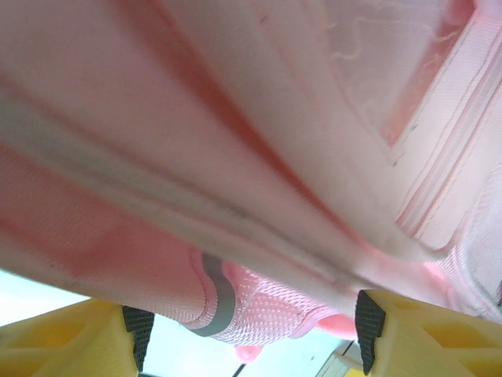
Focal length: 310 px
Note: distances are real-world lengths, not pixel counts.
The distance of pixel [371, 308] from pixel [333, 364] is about 182 mm.
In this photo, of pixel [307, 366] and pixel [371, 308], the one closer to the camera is pixel [371, 308].
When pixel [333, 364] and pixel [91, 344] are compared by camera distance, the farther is pixel [333, 364].
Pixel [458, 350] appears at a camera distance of 62 mm.
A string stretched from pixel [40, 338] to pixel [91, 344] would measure 14 mm.
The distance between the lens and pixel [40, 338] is 66 mm.
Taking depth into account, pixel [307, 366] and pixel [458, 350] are 189 mm apart.
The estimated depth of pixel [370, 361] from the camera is 85 mm.
